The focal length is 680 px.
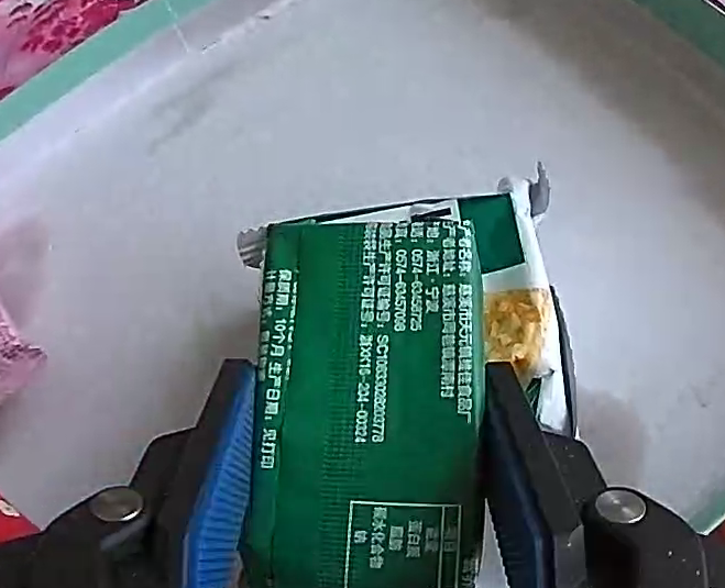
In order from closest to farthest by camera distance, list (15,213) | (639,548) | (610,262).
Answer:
(639,548) → (610,262) → (15,213)

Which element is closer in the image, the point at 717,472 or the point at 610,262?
the point at 717,472

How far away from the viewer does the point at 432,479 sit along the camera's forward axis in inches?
4.24

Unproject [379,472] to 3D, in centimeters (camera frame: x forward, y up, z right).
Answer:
(10.9, -2.9, 0.3)

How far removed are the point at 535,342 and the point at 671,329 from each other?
1.83 inches

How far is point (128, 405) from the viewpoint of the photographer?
0.187m

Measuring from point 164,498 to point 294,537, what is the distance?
28 mm

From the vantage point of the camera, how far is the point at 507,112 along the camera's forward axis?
0.646 feet

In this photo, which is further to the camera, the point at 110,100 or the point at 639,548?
the point at 110,100

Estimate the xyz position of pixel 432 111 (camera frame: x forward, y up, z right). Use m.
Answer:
(0.204, 0.056, 0.022)

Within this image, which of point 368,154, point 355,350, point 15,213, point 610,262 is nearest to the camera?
point 355,350

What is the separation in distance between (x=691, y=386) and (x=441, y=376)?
77 mm

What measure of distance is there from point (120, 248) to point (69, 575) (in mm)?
157

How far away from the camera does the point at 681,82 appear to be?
0.592 ft

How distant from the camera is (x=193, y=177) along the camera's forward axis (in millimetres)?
217

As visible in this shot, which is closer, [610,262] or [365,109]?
[610,262]

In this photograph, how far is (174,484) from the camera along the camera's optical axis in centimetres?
8.9

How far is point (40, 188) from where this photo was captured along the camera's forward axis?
0.766ft

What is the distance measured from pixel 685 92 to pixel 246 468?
0.529ft

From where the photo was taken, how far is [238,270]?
19.7 centimetres

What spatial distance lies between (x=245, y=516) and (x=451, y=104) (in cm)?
14.3

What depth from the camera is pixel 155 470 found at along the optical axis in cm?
9.4

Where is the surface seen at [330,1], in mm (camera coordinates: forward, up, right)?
(238, 110, -12)
